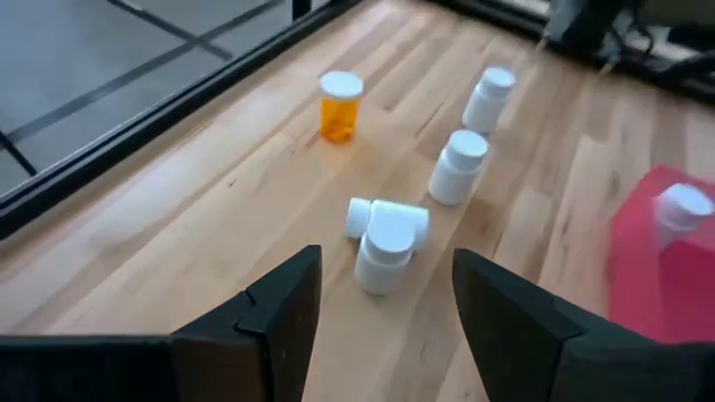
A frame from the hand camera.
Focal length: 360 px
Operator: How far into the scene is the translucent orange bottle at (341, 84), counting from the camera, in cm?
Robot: The depth is 37.0 centimeters.
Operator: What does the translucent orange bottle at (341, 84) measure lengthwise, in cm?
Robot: Best guess, 7.6 centimeters.
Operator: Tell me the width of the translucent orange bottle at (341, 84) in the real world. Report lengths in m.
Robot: My estimate is 0.038 meters.
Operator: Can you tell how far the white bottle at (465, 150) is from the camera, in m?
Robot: The depth is 0.324 meters.
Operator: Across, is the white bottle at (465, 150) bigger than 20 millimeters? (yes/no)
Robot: Yes
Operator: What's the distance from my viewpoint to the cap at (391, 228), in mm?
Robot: 263 millimeters from the camera.
